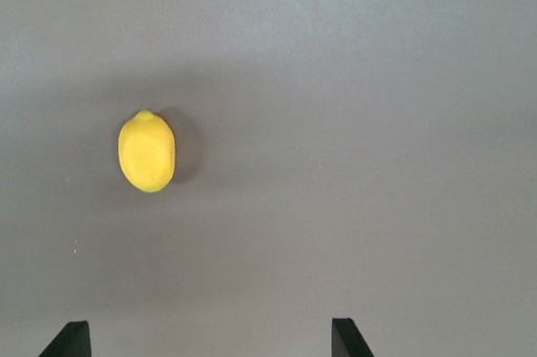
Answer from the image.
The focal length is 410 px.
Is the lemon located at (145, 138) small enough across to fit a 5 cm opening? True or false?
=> false
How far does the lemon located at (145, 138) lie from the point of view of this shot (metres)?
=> I'd say 0.435 m.
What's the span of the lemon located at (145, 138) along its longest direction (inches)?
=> 3.6 in end to end.
